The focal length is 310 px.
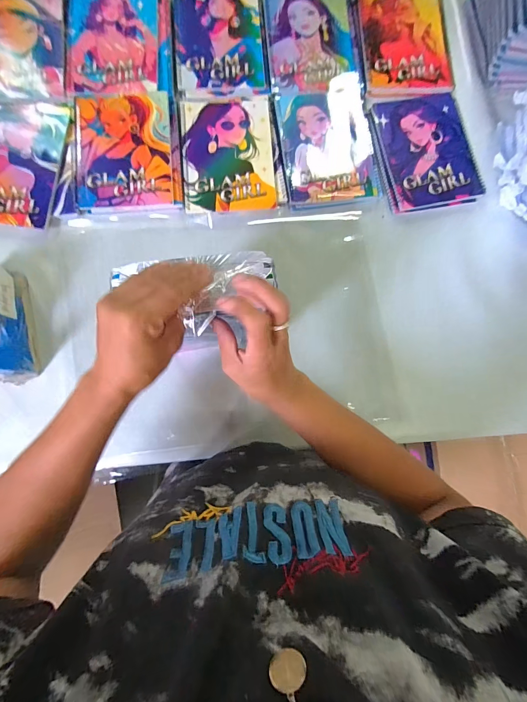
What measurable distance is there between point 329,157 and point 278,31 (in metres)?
0.246

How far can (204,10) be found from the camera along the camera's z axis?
21.60 inches

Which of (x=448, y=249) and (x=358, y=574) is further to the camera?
(x=448, y=249)

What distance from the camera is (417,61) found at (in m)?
0.553

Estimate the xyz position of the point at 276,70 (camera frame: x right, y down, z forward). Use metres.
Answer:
(0.022, -0.480, 0.539)

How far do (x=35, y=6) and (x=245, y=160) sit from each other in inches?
17.82

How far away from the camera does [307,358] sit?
0.504 metres

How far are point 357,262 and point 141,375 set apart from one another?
394 millimetres

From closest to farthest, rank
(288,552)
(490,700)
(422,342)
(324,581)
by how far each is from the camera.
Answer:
(490,700)
(324,581)
(288,552)
(422,342)

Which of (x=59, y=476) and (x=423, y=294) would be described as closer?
(x=59, y=476)

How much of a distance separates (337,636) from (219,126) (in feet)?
2.112

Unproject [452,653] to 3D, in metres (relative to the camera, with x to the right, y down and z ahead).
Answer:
(0.091, 0.146, 0.152)

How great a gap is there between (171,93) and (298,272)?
36.8 cm

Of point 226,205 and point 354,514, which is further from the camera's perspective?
point 226,205

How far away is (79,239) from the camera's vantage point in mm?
495

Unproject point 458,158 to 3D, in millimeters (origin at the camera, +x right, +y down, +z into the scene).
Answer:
(332, -328, 535)

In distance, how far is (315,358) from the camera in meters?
0.503

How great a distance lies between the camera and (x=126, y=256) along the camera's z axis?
1.642 feet

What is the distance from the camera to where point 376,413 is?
48.6 cm

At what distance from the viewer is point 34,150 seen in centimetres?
50.2

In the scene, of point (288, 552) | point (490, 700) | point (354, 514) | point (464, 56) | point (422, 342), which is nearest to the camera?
point (490, 700)

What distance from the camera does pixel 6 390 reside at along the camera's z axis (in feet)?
1.545

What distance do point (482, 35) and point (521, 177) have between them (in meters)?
0.296
